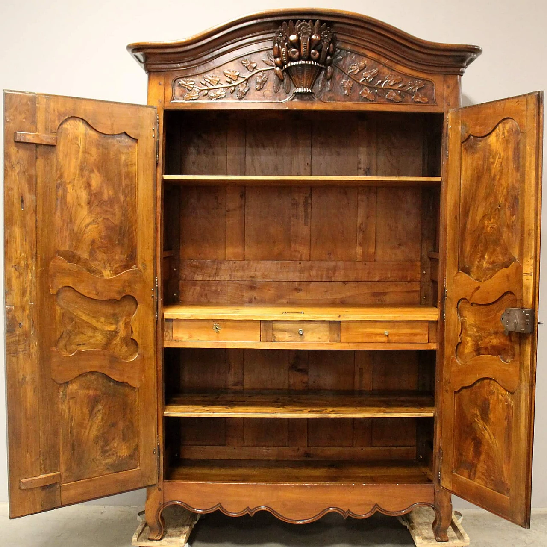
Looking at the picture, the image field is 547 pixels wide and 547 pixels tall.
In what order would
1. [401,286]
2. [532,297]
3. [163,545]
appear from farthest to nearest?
[401,286]
[163,545]
[532,297]

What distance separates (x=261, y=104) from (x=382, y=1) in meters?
1.04

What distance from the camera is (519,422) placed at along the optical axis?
2.03m

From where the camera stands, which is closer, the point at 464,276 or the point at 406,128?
the point at 464,276

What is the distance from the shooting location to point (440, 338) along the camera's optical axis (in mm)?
2334

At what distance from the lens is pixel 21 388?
210cm

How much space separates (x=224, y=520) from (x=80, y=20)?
9.04 feet

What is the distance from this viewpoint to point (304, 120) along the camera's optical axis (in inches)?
107

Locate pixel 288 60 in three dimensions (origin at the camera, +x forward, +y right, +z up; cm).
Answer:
(222, 7, 92)

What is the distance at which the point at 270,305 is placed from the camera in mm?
2693

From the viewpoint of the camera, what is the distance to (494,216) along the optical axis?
2105 millimetres

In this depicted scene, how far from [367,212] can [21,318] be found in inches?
68.2

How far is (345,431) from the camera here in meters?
2.79

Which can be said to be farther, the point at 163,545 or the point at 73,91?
the point at 73,91

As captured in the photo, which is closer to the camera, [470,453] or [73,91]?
[470,453]

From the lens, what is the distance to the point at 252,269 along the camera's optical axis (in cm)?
276

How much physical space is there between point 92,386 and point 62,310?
353 millimetres

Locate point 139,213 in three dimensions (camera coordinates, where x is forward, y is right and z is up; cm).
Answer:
(224, -58, 26)

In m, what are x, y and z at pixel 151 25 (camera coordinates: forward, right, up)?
(2.75, -0.65, 1.32)

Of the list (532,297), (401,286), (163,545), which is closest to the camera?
(532,297)

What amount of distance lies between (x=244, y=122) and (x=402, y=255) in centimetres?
110

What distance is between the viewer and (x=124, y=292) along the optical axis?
2.22 metres

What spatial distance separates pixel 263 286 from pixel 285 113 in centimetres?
90
